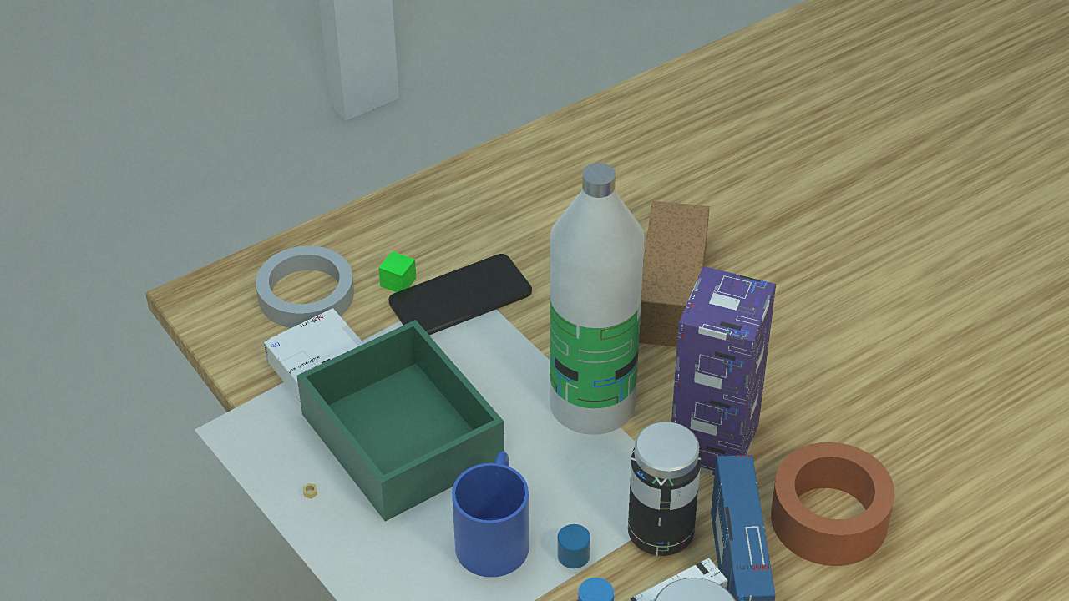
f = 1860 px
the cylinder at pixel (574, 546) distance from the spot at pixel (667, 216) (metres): 0.43
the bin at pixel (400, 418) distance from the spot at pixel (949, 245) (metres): 0.65
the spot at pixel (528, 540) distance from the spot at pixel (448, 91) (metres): 1.65
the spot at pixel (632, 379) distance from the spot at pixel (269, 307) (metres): 0.41
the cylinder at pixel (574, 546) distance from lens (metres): 1.74
